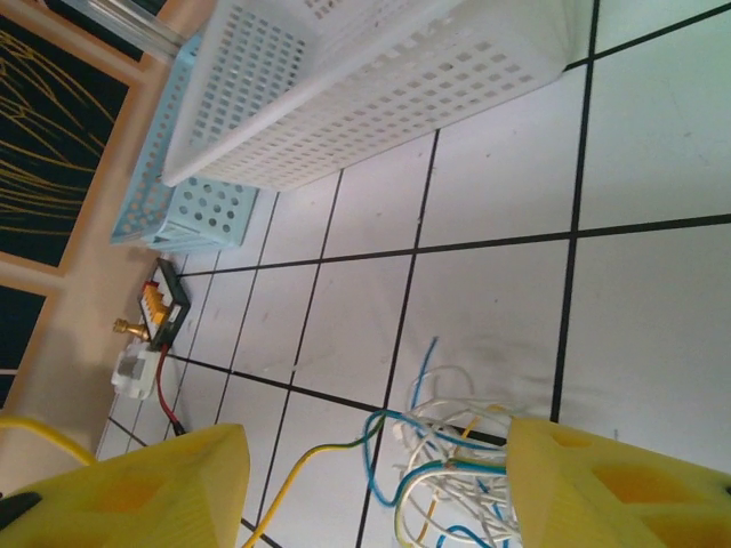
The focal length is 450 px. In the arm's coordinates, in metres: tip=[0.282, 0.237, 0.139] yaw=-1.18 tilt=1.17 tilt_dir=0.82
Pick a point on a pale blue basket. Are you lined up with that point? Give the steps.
Pale blue basket: pixel (199, 216)
Spot straight below the gripper: (611, 485)
Offset right in the image ≈ -0.292 m
Offset up in the image ≈ 0.258 m
Image right, in the arm's axes = (cos(yaw), sin(yaw)) = (cos(-1.18), sin(-1.18)) = (0.381, -0.925)
Image up, in the arm's axes = (-sin(yaw), cos(yaw)) = (0.925, 0.381)
Move = offset right * image right + offset up * image up = -0.292 * (0.381, -0.925) + 0.258 * (0.925, 0.381) = (0.127, 0.368) m
Goal = tip + move = (0.282, 0.237) + (0.127, 0.368) = (0.409, 0.605) m
Length of the move = sqrt(0.127^2 + 0.368^2) = 0.389 m
Lined up (within 0.02 m)? 0.389 >= 0.02, so no
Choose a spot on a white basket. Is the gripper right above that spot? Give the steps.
White basket: pixel (308, 86)
Spot straight below the gripper: (611, 485)
Offset right in the image ≈ -0.053 m
Offset up in the image ≈ 0.178 m
Image right, in the arm's axes = (cos(yaw), sin(yaw)) = (cos(-1.18), sin(-1.18)) = (0.381, -0.925)
Image up, in the arm's axes = (-sin(yaw), cos(yaw)) = (0.925, 0.381)
Move = offset right * image right + offset up * image up = -0.053 * (0.381, -0.925) + 0.178 * (0.925, 0.381) = (0.144, 0.117) m
Goal = tip + move = (0.282, 0.237) + (0.144, 0.117) = (0.426, 0.354) m
Length of the move = sqrt(0.144^2 + 0.117^2) = 0.186 m
Lined up (within 0.02 m)? 0.186 >= 0.02, so no
